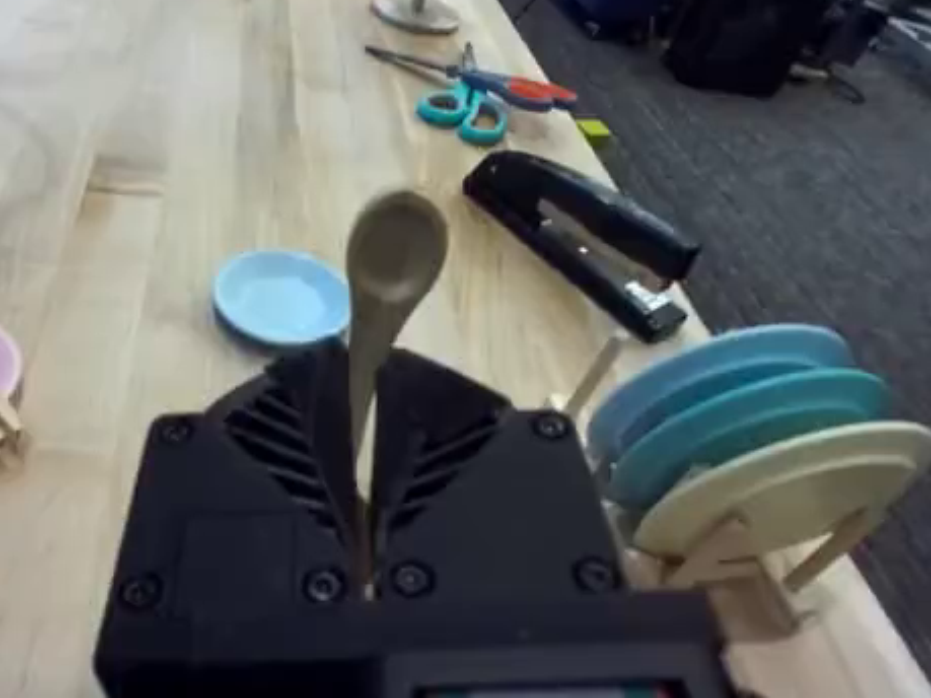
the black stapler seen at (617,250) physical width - 63 millimeters
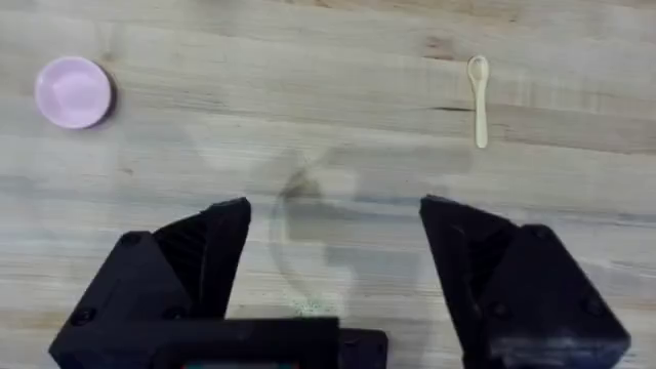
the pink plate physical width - 80 millimeters
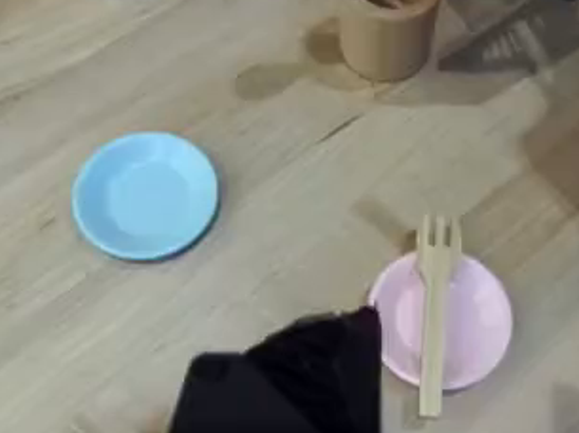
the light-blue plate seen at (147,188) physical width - 78 millimeters
